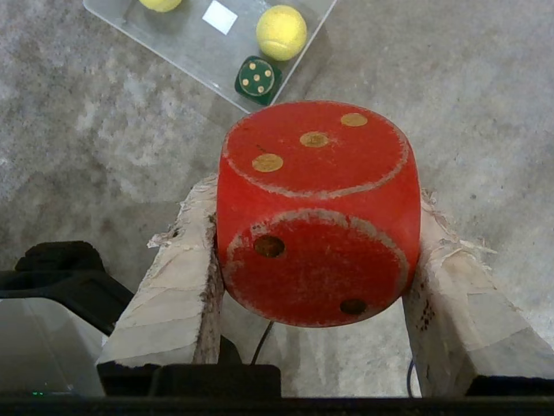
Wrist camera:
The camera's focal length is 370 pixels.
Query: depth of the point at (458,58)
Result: 21 inches
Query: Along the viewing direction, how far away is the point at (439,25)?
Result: 20 inches
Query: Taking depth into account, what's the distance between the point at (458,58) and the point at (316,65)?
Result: 8 inches
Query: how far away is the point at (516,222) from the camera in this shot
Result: 22 inches
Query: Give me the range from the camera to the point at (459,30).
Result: 20 inches
